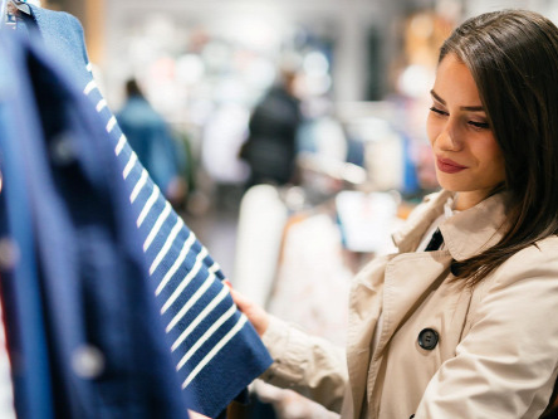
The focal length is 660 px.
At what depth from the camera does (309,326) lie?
2.10 m

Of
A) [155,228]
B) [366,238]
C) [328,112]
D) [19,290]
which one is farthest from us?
[328,112]

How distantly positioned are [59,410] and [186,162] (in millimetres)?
6232

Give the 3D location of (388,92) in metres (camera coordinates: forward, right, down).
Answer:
(8.83, 1.47, -1.57)

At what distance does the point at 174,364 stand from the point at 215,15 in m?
9.40

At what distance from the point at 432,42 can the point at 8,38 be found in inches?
262

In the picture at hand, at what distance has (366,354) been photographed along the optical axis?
1078 millimetres

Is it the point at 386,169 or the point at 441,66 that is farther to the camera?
the point at 386,169

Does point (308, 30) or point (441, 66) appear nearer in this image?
point (441, 66)

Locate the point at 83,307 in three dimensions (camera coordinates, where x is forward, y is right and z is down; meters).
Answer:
(0.54, -0.16, 0.08)

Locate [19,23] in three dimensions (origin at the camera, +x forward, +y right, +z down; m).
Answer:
(0.80, -0.31, -0.22)

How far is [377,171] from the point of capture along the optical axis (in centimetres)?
577

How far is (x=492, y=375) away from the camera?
846mm

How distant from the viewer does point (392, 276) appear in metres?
1.06

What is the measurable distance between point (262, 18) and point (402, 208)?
7.53 m

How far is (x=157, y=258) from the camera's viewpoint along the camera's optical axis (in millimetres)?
849

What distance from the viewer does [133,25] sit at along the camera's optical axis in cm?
934

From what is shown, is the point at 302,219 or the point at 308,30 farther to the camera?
the point at 308,30

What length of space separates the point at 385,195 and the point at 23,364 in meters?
2.22

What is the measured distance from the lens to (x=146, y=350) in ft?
1.79

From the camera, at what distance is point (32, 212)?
532mm

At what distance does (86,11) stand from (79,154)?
16.6 ft

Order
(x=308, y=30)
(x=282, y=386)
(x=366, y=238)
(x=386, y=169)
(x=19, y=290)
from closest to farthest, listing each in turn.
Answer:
(x=19, y=290), (x=282, y=386), (x=366, y=238), (x=386, y=169), (x=308, y=30)
